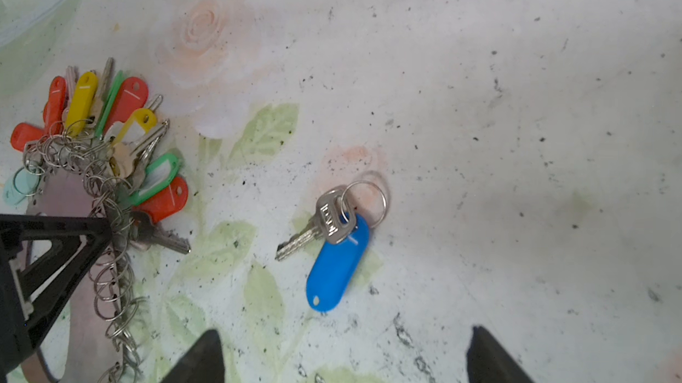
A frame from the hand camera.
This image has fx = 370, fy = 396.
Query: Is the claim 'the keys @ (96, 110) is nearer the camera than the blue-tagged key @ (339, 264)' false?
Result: Yes.
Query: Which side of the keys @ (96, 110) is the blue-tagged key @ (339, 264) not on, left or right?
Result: Left.
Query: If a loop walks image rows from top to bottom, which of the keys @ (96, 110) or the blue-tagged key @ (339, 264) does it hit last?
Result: The blue-tagged key.
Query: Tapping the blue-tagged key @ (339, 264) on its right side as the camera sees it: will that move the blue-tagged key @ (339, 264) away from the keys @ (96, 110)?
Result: No.
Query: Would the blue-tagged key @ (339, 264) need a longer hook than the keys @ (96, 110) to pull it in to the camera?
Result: No.
